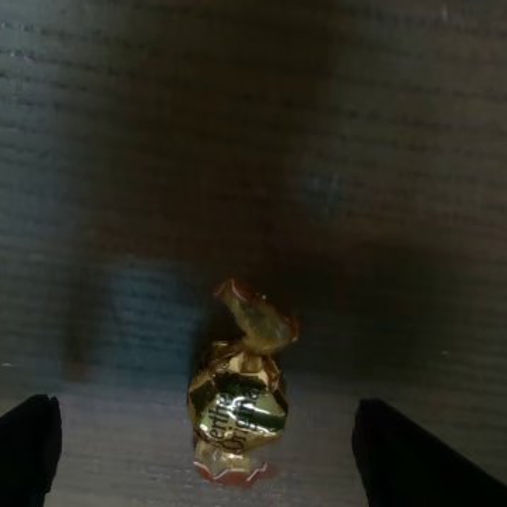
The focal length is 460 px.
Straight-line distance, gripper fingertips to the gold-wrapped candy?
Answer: 0.3 in.
